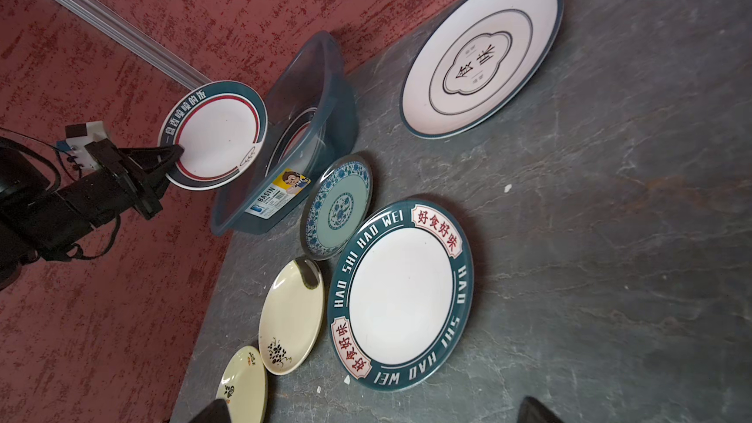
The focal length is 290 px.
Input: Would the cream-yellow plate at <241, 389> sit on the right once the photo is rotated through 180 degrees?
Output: yes
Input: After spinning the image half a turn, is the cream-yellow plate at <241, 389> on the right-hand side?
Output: yes
